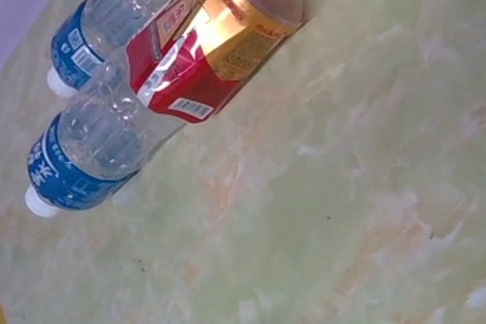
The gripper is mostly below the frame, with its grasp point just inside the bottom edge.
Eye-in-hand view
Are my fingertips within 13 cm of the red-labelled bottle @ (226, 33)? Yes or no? no
